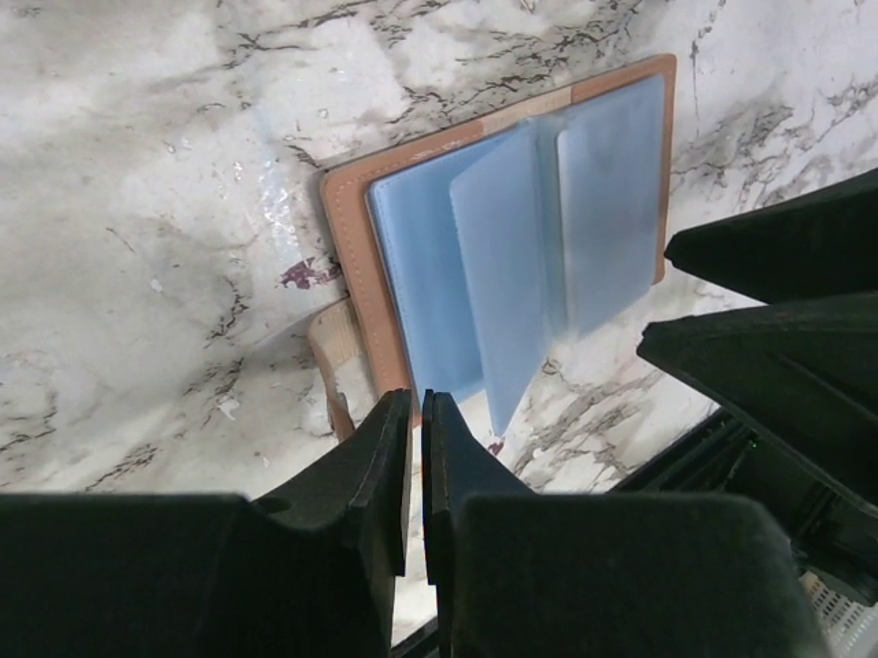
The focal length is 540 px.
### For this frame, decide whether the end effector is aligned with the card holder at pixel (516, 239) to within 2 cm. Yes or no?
No.

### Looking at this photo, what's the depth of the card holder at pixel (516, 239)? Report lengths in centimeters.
18.9

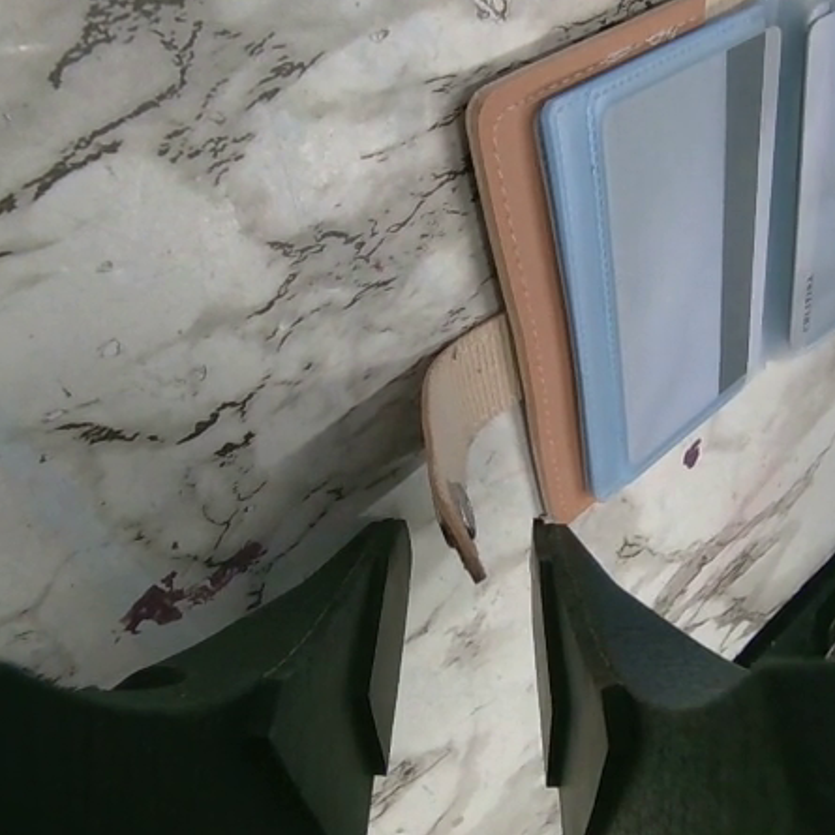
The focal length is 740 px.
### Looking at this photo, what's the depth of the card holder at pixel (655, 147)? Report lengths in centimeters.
13.9

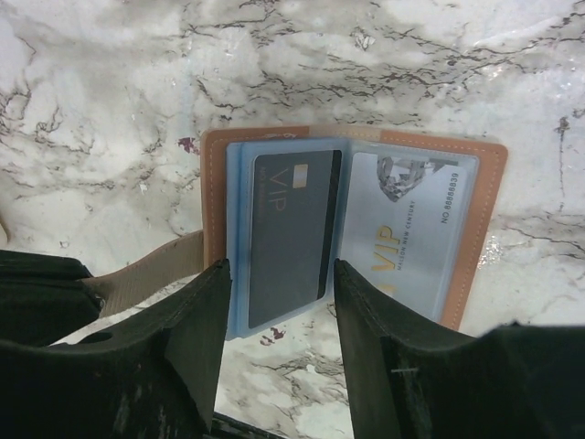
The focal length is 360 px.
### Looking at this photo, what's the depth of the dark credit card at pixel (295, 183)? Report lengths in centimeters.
16.4

